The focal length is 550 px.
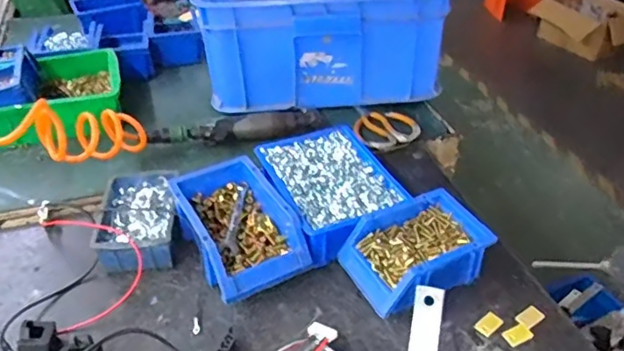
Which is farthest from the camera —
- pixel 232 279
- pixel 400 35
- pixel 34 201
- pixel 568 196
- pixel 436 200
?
pixel 568 196

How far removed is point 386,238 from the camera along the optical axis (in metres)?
0.656

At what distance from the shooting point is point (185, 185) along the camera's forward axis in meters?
0.701

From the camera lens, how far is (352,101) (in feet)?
3.135

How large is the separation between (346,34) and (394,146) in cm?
19.3

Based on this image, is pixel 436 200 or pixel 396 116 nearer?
pixel 436 200

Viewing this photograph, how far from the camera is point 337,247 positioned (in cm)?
65.8

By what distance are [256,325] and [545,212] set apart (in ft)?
5.210

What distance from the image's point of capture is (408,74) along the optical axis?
0.929 metres

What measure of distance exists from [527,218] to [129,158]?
162.0 cm

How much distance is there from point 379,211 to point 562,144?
1.798 meters

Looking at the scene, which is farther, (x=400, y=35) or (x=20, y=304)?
(x=400, y=35)

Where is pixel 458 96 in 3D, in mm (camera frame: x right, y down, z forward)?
(667, -360, 2476)

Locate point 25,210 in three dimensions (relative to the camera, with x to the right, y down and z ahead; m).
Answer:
(-0.391, 0.047, 0.751)

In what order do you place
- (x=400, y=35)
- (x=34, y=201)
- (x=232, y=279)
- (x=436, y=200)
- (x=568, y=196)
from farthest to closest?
(x=568, y=196) → (x=400, y=35) → (x=34, y=201) → (x=436, y=200) → (x=232, y=279)

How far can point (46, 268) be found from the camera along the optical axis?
2.248 feet

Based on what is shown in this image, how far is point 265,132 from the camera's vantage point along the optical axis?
0.870 m

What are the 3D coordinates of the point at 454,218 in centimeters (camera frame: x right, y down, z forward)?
(17.2, 5.1, 65.6)

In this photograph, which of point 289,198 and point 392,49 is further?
point 392,49

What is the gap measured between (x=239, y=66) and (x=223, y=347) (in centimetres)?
50.2

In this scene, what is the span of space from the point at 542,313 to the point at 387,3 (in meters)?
0.503

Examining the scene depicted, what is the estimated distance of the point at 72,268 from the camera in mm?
686

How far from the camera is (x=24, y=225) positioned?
2.457 feet
